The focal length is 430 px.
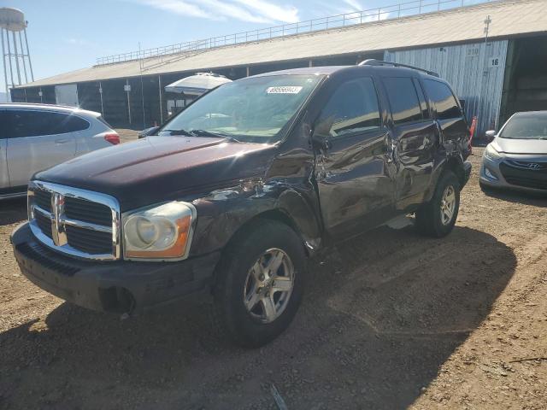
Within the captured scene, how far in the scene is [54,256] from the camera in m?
2.65

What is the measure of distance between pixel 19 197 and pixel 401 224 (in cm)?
557

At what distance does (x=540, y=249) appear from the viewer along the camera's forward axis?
4777 mm

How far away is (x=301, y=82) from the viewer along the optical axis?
352 cm

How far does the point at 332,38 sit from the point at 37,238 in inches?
1129

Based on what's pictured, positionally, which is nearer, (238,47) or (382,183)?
(382,183)

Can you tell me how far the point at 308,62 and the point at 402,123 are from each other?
67.2 feet

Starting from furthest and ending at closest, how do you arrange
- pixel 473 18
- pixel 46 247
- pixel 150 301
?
pixel 473 18, pixel 46 247, pixel 150 301

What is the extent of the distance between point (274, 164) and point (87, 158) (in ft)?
4.35

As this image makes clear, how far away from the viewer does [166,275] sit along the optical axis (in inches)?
91.6

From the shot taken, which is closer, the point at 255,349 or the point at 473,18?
the point at 255,349

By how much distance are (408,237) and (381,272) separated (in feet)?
4.29

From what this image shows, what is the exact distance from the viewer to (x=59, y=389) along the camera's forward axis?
8.09 feet

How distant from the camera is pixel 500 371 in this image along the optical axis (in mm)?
2623

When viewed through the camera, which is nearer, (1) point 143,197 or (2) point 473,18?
(1) point 143,197

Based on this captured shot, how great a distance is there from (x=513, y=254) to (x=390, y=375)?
9.33 feet

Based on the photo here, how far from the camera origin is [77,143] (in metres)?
6.65

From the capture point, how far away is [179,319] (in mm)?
3232

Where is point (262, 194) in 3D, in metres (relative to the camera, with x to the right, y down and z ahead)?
(-0.07, -0.07, 2.77)

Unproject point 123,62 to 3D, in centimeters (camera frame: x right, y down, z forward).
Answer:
(-1835, -1741, 5244)

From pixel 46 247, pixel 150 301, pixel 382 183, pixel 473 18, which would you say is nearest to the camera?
pixel 150 301

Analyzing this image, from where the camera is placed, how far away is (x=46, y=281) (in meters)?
2.57

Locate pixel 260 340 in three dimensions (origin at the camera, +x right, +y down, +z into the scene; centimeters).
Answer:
(-9, 88, 279)
